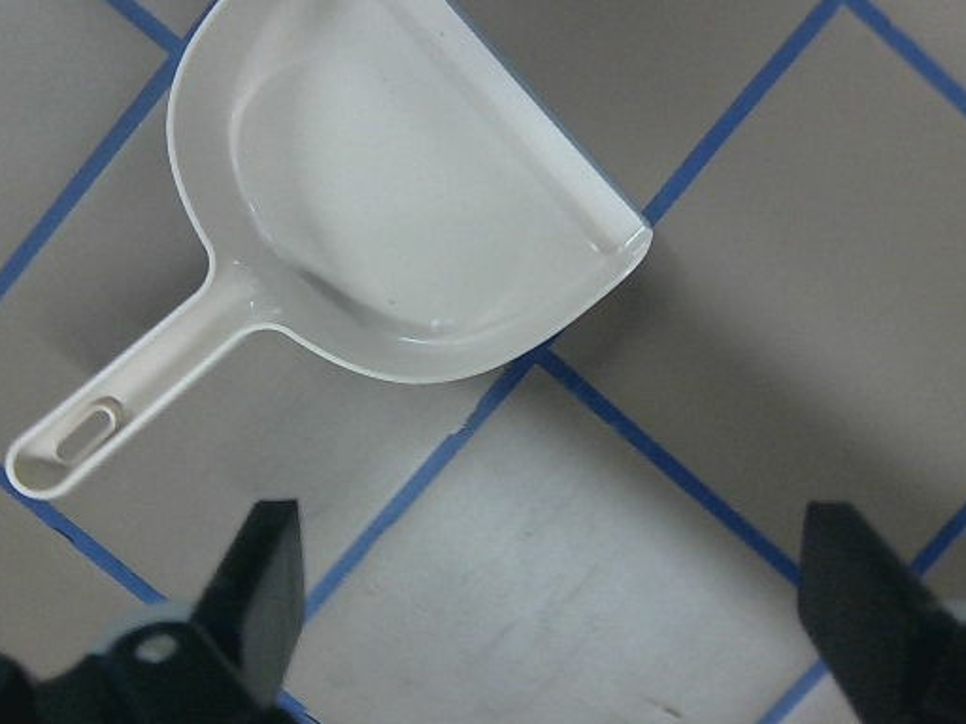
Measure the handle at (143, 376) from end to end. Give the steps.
Physical size ≈ 16.6 cm
Endpoints: (16, 488), (254, 281)
Apparent size = sqrt((254 - 16)^2 + (488 - 281)^2) = 315 px
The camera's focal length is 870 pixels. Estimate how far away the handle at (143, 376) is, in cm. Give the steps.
Distance from the camera = focal length * physical size / apparent size = 870 * 16.6 / 315 = 45.8 cm
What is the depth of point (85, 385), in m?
0.462
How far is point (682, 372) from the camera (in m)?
0.465
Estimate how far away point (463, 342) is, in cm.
45.3
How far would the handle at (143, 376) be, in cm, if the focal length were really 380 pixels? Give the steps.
Distance from the camera = focal length * physical size / apparent size = 380 * 16.6 / 315 = 20.0 cm
